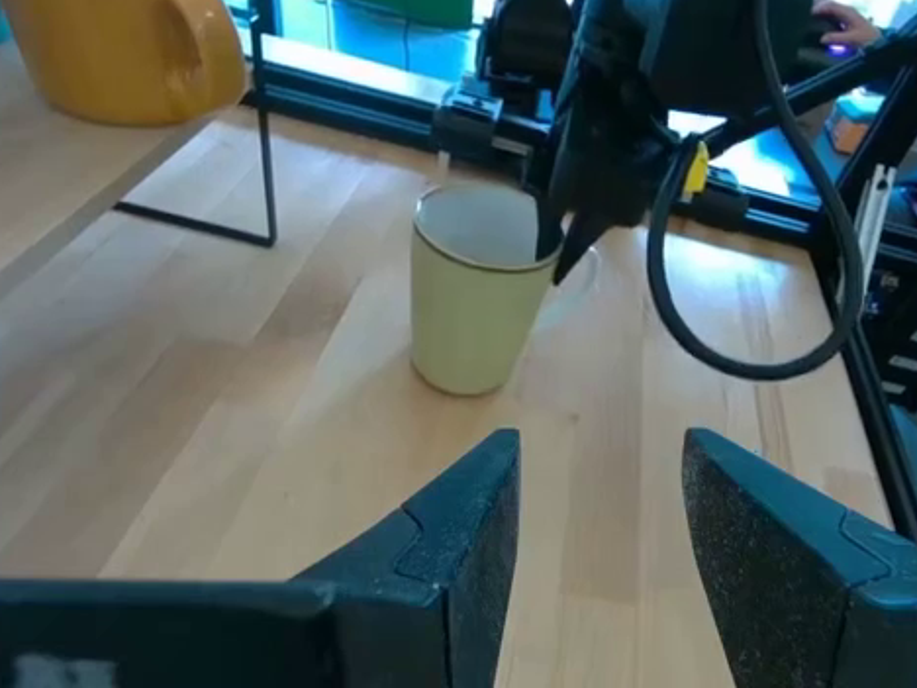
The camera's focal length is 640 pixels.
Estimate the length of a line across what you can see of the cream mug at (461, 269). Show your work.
True span: about 10.2 cm
Opposite edges: (414, 224), (527, 332)
Span in pixels = sqrt((527 - 414)^2 + (332 - 224)^2) = 156 px
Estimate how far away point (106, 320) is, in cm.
43.6
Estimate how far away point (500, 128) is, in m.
0.358
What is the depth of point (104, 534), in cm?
33.7
